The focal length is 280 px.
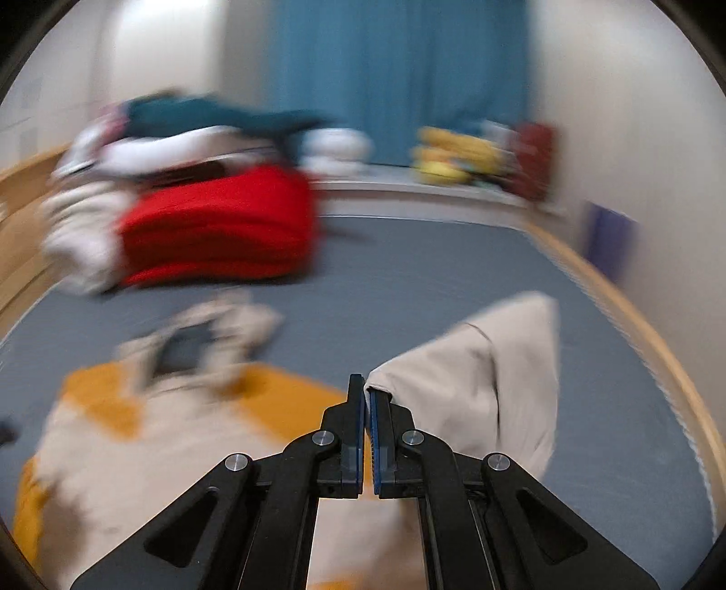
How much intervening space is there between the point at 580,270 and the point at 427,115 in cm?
127.8

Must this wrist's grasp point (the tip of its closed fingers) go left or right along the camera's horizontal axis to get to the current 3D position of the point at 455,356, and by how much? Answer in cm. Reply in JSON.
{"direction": "right", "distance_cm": 4.6}

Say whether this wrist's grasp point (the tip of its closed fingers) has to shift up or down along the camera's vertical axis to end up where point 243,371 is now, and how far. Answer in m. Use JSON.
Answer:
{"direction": "down", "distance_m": 0.049}

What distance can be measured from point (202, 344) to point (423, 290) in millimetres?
463

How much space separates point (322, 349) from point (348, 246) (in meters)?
0.444

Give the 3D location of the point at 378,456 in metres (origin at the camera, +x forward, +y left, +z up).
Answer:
(0.076, -0.005, -0.044)

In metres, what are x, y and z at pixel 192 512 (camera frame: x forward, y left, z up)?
(0.046, 0.042, -0.051)

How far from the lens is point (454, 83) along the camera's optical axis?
1.222m

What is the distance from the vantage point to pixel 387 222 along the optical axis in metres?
1.012

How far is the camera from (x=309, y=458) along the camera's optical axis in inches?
2.76

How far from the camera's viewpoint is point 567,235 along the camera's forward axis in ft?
3.040

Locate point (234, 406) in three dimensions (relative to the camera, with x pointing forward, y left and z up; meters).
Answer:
(0.333, 0.172, -0.131)

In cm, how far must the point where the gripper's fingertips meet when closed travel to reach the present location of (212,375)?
27.9

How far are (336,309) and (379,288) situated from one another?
122 millimetres

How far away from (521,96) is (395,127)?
33.64 inches

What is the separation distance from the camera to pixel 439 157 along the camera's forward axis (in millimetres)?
990

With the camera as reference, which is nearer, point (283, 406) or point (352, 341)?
point (283, 406)

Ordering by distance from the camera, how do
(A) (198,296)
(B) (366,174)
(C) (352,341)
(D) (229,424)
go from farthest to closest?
(B) (366,174) > (A) (198,296) > (C) (352,341) > (D) (229,424)

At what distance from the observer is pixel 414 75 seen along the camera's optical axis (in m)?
1.220

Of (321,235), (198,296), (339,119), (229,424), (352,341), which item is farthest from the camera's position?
(339,119)

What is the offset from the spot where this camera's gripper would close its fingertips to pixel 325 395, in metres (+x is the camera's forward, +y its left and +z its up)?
(0.239, 0.052, -0.082)

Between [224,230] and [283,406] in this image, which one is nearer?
[283,406]

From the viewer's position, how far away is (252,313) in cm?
48.4

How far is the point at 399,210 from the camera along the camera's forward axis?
1.031m

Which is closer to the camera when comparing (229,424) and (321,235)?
(229,424)

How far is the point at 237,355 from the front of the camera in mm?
341

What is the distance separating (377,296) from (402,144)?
1.306 metres
